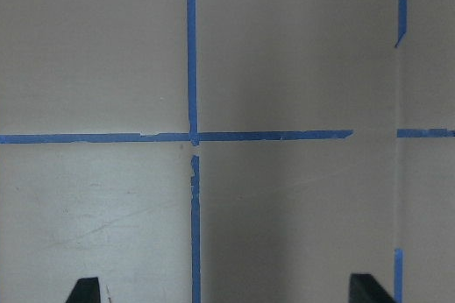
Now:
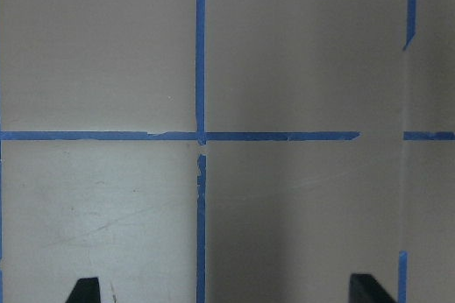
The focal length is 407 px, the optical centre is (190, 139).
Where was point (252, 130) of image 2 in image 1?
[245, 130]
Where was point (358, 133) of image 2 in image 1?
[351, 131]
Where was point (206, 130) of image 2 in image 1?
[199, 130]
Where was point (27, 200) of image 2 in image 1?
[21, 204]
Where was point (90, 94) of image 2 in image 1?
[83, 96]
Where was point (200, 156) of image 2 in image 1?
[193, 157]
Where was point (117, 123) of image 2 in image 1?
[109, 125]
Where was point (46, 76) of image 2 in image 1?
[39, 79]
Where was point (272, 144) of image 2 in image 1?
[265, 144]
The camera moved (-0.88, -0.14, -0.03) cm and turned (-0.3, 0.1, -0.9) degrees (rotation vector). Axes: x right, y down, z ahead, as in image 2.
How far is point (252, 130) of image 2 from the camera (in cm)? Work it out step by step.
Match in image 1: (245, 130)
Lens distortion: small
Without the rotation = (245, 130) rotated by (0.3, -0.1, 0.9) degrees = (244, 129)
Parallax in x = 244 - 252 = -8 px, too small to triangulate
Depth ≈ 47.6 cm
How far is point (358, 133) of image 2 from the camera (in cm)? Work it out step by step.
Match in image 1: (351, 131)
Lens distortion: small
Without the rotation = (351, 131) rotated by (0.3, -0.1, 0.9) degrees = (350, 131)
Parallax in x = 350 - 358 = -8 px, too small to triangulate
Depth ≈ 47.5 cm
